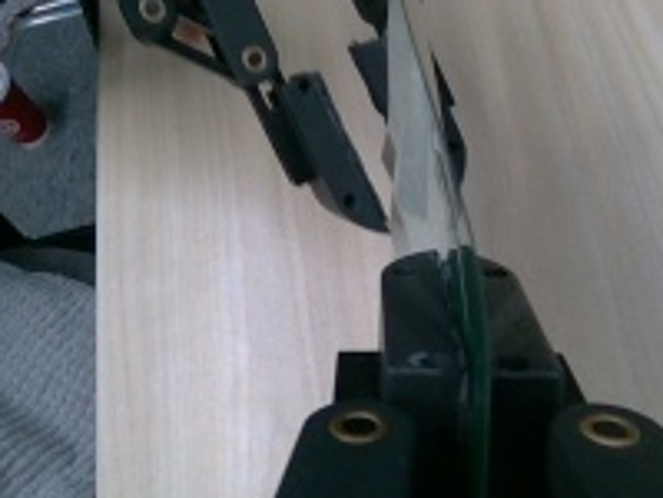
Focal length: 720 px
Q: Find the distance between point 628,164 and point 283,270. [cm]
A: Around 13.0 cm.
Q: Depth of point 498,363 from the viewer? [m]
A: Approximately 0.081 m.
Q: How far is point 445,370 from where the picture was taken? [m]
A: About 0.080 m from the camera.
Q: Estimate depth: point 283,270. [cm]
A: It's about 27.0 cm away.
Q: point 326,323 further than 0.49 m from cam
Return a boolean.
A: false
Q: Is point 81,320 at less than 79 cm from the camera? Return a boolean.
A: true
